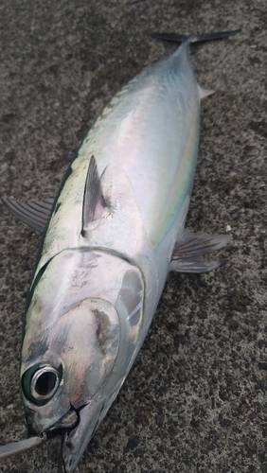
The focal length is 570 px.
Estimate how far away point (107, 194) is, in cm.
37.4
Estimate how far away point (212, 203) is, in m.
0.459
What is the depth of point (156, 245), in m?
0.368
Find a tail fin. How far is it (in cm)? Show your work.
Location: (194, 37)
Edge pixels: (153, 37), (240, 31)
Size in the image = √((240 − 153)² + (37 − 31)²) = 87 px
Real size ≈ 8.5 cm
Depth = focal length × real size ÷ size in the image = 570 × 8.5 ÷ 87 = 55.7 cm
